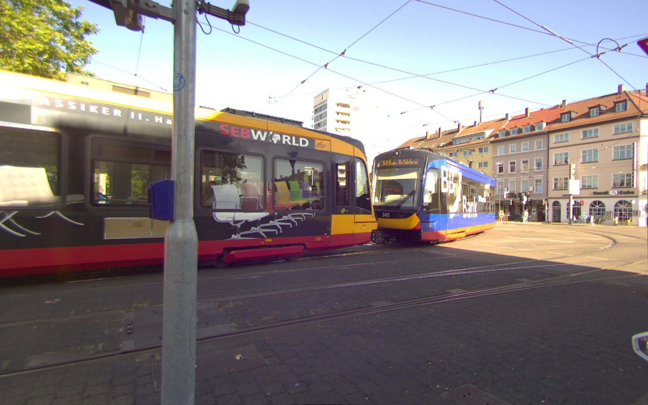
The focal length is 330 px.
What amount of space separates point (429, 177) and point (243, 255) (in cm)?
732

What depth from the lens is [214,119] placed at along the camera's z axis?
22.8 ft

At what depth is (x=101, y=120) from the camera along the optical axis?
5.78 metres

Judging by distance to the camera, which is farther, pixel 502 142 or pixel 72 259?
pixel 502 142

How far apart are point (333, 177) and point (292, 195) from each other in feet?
4.29

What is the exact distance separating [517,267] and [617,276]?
180 centimetres

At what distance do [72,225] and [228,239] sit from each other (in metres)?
2.69

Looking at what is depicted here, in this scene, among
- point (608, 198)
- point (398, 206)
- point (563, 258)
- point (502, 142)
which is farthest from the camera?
point (502, 142)

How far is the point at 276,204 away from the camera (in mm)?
7705

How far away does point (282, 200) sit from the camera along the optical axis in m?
7.91

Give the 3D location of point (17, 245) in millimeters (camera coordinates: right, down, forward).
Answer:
(-4763, 604, 5128)

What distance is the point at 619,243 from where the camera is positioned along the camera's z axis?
44.5ft

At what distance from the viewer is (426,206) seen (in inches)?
442

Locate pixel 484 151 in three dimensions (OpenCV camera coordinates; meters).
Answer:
(30.68, -9.97, 64.50)

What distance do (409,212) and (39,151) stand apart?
376 inches

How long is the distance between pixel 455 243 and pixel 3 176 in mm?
12571

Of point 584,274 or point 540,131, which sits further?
point 540,131

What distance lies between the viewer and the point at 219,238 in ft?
22.9

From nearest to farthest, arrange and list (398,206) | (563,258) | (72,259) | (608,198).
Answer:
(72,259), (563,258), (398,206), (608,198)

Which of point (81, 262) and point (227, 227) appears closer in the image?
point (81, 262)

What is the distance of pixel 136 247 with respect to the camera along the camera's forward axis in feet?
19.8

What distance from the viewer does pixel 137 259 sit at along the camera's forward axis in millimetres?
6097

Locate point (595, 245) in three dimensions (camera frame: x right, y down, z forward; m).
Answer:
(10.26, 1.48, 12.68)
